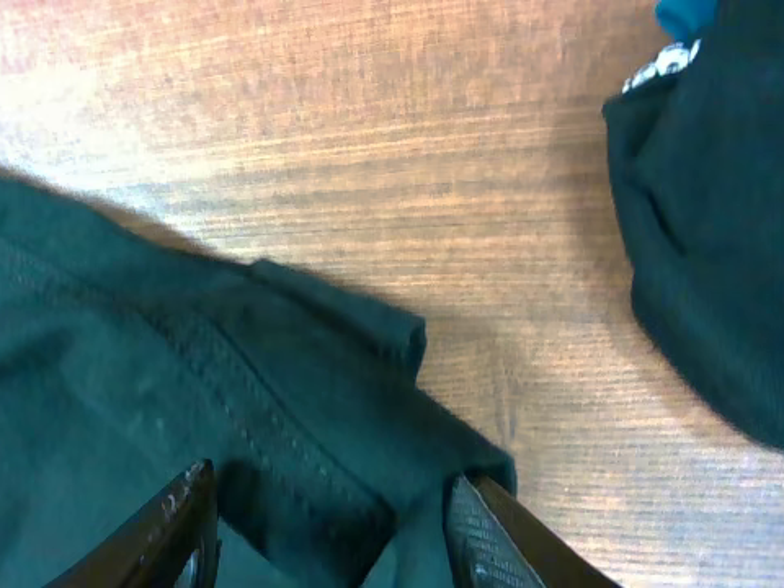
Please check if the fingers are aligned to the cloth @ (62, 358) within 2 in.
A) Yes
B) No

B

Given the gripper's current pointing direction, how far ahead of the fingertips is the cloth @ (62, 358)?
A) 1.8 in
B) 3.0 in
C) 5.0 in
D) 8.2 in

B

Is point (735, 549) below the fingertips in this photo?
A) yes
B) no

A

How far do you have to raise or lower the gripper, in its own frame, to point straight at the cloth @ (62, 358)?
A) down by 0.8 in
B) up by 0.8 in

A

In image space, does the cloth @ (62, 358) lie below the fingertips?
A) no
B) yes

A

